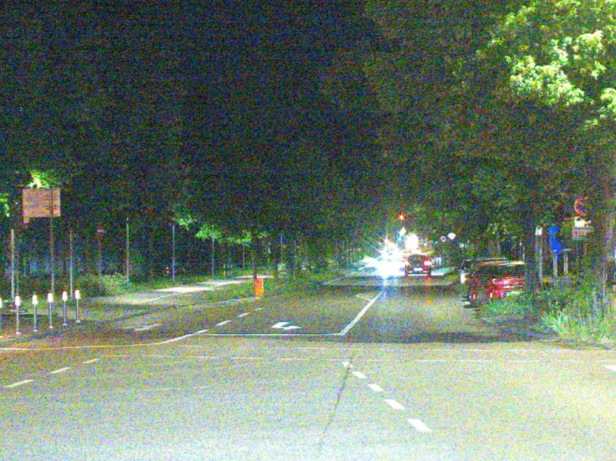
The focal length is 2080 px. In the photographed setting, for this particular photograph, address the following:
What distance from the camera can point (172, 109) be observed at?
7103 cm

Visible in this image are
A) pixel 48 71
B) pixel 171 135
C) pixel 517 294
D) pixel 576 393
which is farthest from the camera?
pixel 171 135

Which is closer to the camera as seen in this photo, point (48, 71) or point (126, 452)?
point (126, 452)

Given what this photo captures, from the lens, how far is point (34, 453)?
1602 cm

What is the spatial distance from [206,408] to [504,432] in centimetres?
386

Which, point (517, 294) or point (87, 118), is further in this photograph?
point (87, 118)

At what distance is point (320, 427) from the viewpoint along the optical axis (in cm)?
1886

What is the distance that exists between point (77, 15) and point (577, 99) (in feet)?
98.1

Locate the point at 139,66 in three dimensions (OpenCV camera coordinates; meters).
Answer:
(-5.44, -5.27, 67.63)

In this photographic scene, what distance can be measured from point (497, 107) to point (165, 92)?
28.9 m

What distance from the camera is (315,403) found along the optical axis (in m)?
22.2

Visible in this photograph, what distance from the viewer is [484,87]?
41903 mm

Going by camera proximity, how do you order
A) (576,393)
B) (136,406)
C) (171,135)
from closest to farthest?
(136,406)
(576,393)
(171,135)

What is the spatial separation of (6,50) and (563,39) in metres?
23.2

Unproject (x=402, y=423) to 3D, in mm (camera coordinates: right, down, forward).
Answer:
(899, 1814, 19669)

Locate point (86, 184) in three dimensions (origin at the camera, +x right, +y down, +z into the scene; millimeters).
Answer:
(-7306, -1517, 68878)

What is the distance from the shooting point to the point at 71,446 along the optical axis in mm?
16517

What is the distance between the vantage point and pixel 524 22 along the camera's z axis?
38825 mm

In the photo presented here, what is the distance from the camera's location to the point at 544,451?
16.8 metres

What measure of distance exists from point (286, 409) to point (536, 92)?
1813cm

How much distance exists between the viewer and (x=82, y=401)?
860 inches

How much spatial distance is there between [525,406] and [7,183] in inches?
1671

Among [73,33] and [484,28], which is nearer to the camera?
[484,28]
